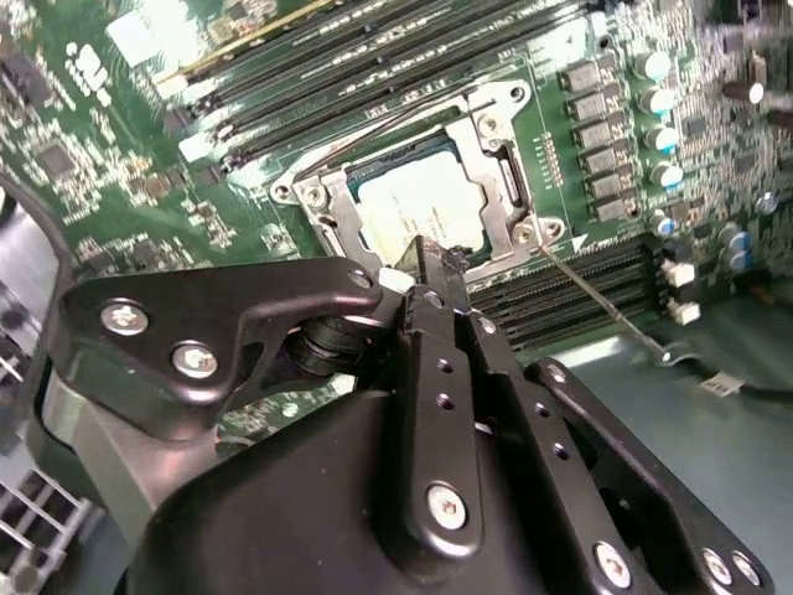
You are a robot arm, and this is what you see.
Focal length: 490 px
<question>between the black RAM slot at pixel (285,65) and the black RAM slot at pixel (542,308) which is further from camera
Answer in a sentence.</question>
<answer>Given the black RAM slot at pixel (285,65) and the black RAM slot at pixel (542,308), the farther one from the lens is the black RAM slot at pixel (542,308).</answer>
